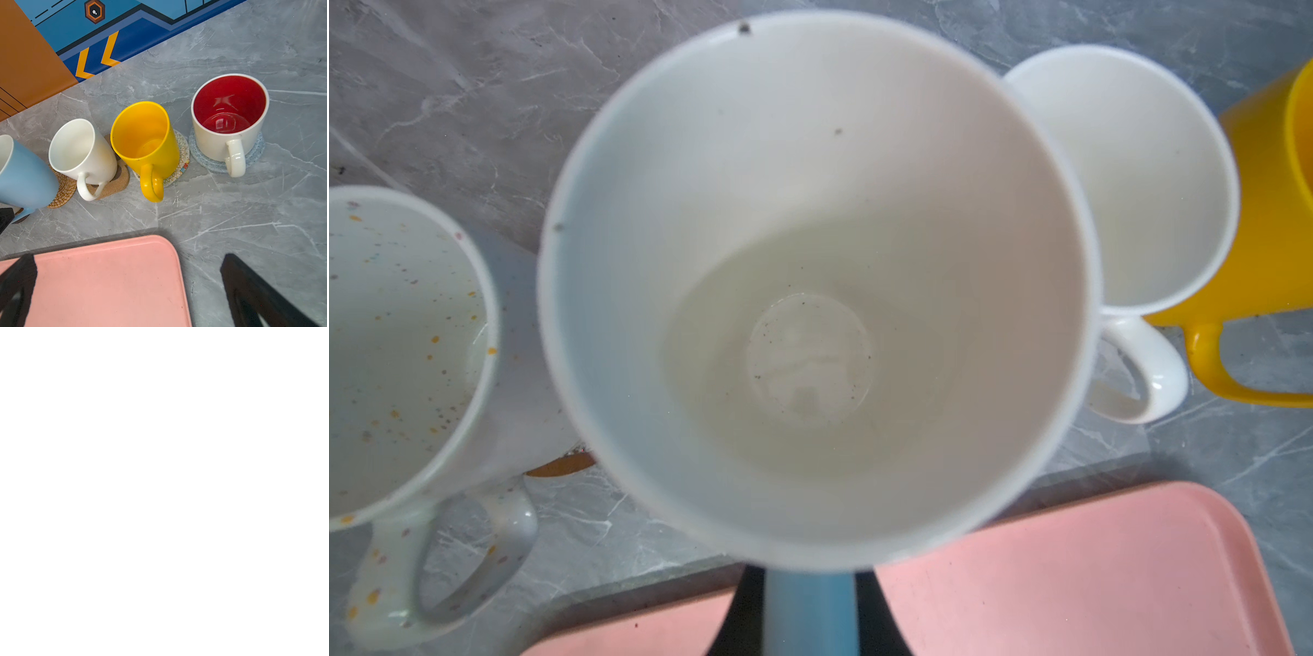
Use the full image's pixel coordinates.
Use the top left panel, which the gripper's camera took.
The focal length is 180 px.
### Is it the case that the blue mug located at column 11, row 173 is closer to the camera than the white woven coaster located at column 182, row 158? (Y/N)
Y.

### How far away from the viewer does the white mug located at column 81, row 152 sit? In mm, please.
295 mm.

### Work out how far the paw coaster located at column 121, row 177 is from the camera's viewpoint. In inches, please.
12.9 in.

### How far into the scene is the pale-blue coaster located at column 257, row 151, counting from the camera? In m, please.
0.291 m.

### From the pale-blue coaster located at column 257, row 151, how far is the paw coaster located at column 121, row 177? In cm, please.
21.5 cm.

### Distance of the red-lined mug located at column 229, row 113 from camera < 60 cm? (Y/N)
Y.

